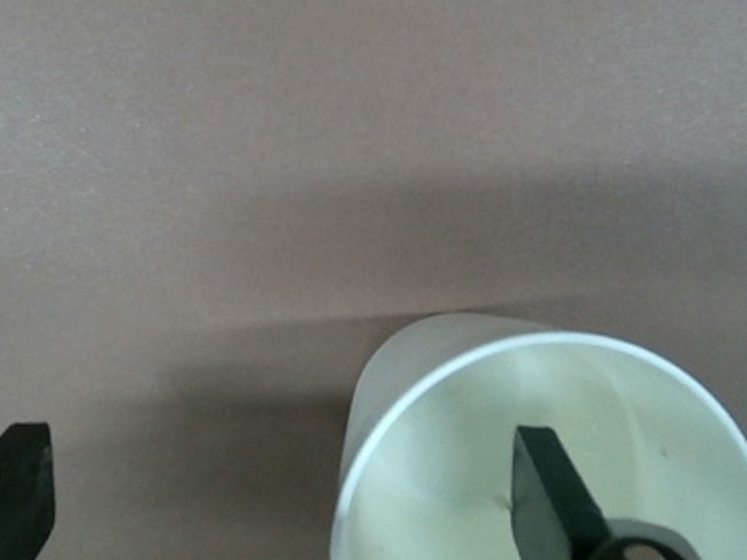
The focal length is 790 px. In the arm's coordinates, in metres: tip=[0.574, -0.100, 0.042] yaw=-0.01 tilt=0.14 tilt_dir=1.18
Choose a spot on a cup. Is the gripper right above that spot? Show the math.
Cup: at (487, 389)
Where the gripper would land: (285, 409)
Error right in the picture ~ 0.056 m
Error up in the picture ~ 0.005 m
Picture right, in the arm's axes = (cos(yaw), sin(yaw)) = (cos(-0.01), sin(-0.01)) = (1.000, -0.010)
Picture up, in the arm's axes = (-sin(yaw), cos(yaw)) = (0.010, 1.000)
Move = error right * picture right + error up * picture up = 0.056 * (1.000, -0.010) + 0.005 * (0.010, 1.000) = (0.056, 0.004) m
Goal = tip + move = (0.574, -0.100) + (0.056, 0.004) = (0.630, -0.096) m
Length of the move = sqrt(0.056**2 + 0.004**2) = 0.056 m
Lined up (within 0.02 m)? 0.056 >= 0.02, so no
